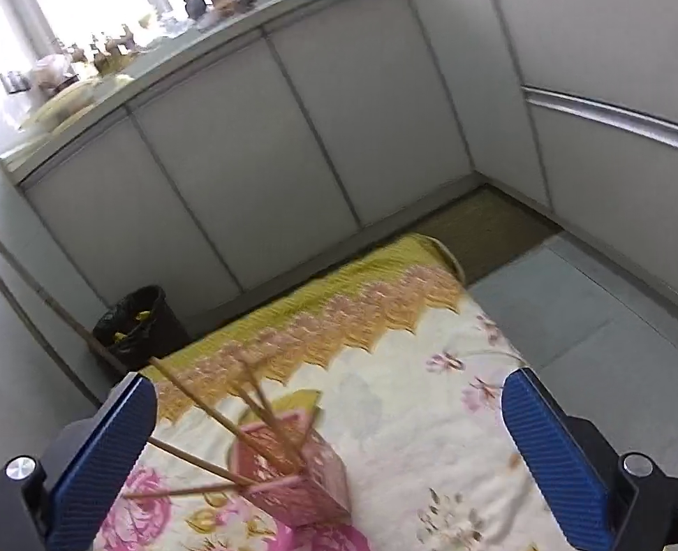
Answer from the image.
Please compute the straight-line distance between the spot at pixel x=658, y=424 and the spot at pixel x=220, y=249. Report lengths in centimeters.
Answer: 115.4 centimeters.
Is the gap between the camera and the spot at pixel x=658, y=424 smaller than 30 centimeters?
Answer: No.
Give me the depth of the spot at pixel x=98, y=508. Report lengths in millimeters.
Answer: 74 millimeters.
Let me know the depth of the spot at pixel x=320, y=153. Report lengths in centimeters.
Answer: 115.8 centimeters.
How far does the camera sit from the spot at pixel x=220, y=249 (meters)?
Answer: 1.216 meters.
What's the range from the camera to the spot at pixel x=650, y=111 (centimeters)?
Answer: 49.0 centimeters.
